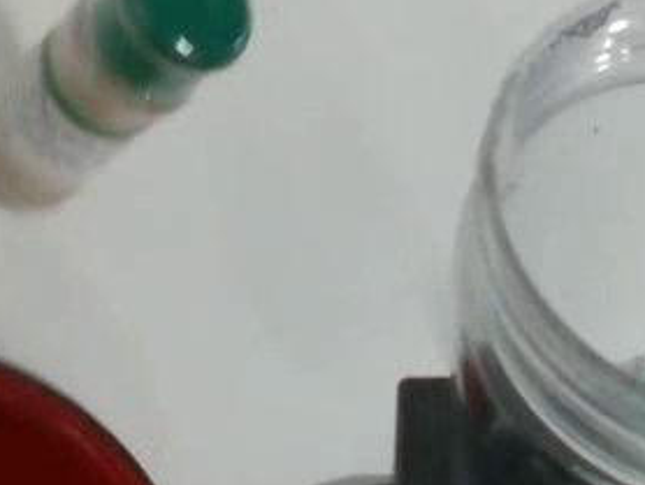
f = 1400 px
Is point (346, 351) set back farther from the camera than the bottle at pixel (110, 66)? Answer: Yes.
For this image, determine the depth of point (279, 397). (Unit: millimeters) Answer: 458 mm.
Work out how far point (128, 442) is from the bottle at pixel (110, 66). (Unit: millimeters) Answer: 121 mm.
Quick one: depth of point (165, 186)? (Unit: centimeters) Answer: 45.9 cm.
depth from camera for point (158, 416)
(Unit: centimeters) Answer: 43.1 cm.
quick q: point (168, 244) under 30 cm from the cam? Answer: No.
